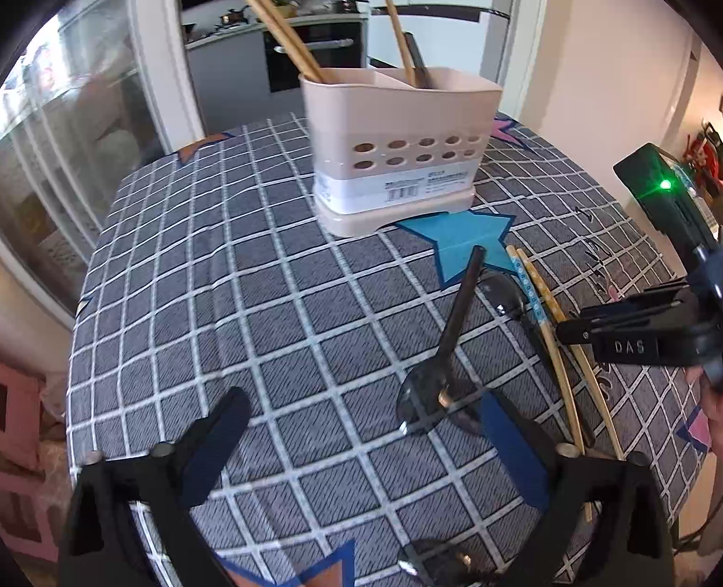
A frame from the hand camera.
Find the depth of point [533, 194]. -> Approx. 29.1 cm
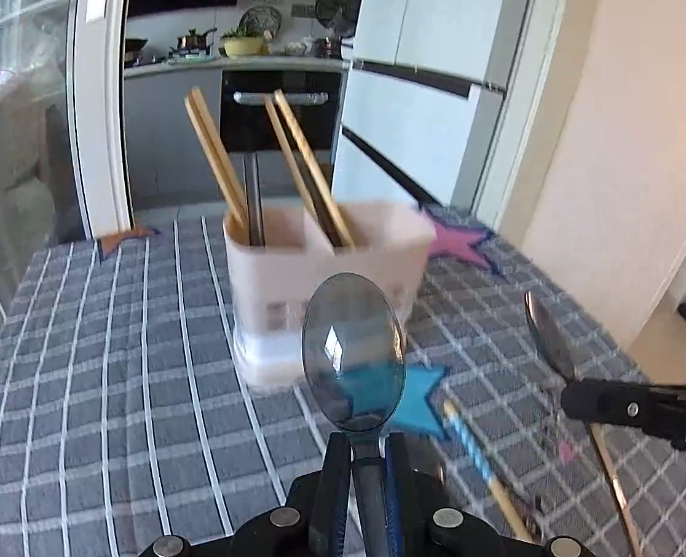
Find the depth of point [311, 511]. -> Approx. 7.5 cm
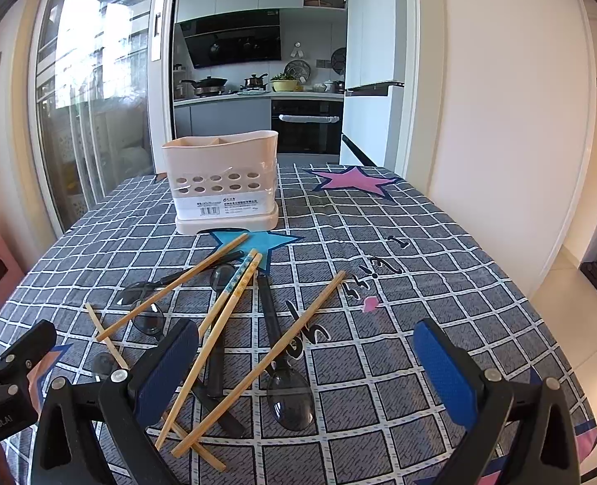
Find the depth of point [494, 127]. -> Approx. 32.7 cm
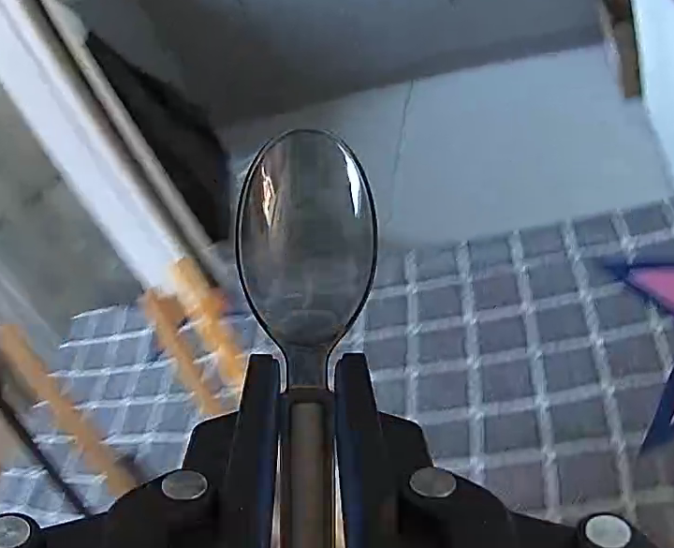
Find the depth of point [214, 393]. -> Approx. 20.4 cm
